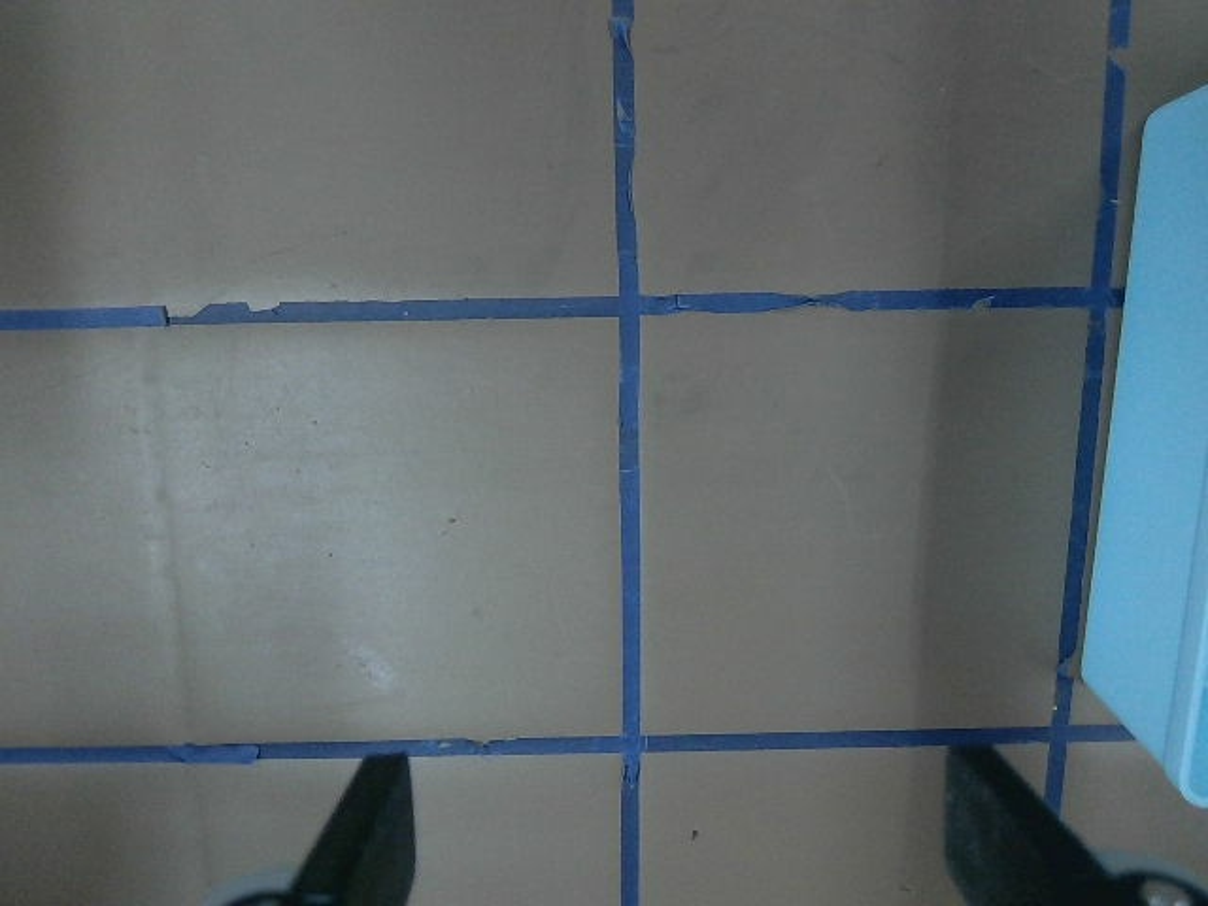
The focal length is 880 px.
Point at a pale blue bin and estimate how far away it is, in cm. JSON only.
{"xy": [1146, 646], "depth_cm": 41.7}
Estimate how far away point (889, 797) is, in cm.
49.5
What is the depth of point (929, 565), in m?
0.468
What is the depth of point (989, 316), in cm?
44.2
